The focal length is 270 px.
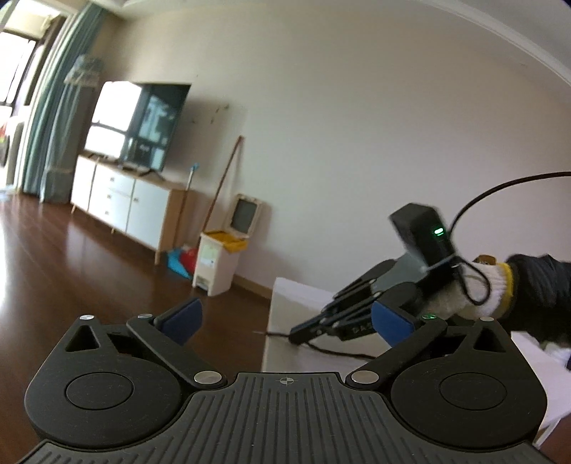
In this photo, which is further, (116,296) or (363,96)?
(363,96)

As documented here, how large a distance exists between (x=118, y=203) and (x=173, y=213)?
51.8cm

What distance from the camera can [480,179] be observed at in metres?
1.441

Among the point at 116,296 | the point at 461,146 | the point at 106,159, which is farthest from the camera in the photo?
the point at 106,159

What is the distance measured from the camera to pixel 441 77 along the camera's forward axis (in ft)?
4.630

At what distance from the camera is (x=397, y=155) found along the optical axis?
157.7 cm

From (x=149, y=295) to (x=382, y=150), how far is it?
5.592 feet

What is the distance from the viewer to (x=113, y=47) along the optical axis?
6.594ft

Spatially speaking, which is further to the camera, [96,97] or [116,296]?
[96,97]

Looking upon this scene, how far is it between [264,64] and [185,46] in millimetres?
863

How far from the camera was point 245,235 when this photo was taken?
180.6cm

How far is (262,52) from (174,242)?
1606 mm

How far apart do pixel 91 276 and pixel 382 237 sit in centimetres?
187.6

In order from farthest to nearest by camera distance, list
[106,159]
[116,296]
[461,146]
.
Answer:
[106,159] > [461,146] > [116,296]

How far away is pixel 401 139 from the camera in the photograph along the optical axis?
155.7 cm

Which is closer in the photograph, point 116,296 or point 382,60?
point 116,296

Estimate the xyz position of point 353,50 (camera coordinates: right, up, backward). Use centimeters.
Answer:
(48.6, 133.9, -154.2)

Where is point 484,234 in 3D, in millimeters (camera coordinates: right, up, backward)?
(1370, 6, -1473)

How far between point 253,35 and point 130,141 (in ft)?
4.437

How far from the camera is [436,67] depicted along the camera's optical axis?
1407 mm

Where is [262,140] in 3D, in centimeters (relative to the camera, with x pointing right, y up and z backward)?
(-16.9, 65.7, -177.0)

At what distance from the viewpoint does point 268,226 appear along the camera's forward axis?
5.986 ft

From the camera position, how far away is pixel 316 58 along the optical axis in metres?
1.615
